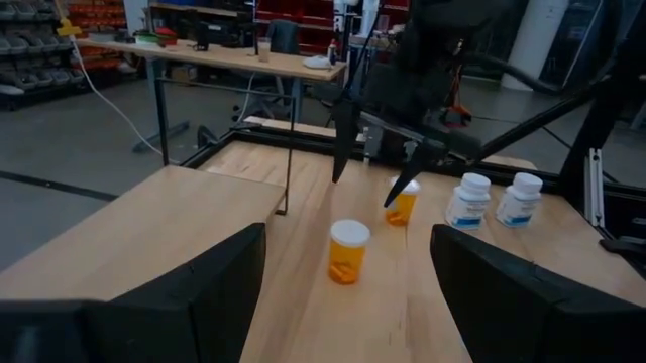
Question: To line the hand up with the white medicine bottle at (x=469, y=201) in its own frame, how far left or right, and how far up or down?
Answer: Right by 210 millimeters, down by 138 millimeters

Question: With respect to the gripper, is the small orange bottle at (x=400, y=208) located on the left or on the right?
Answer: Right

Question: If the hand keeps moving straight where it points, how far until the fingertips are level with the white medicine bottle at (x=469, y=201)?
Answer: 365 millimeters

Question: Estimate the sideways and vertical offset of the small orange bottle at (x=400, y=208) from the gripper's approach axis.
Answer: Right by 104 millimeters, down by 150 millimeters

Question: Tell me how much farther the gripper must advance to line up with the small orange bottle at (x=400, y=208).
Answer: 365 millimeters

